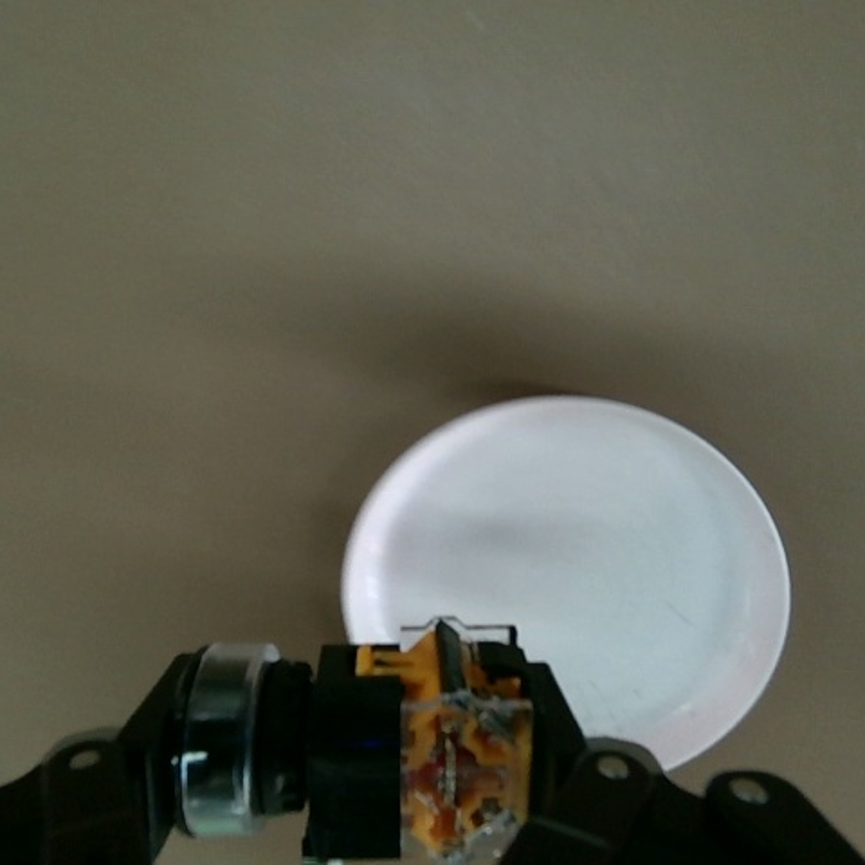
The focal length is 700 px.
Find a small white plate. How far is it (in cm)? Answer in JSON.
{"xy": [581, 521], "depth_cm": 30.0}
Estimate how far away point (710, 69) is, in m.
0.249
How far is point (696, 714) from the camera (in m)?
0.310
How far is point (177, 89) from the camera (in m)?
0.274
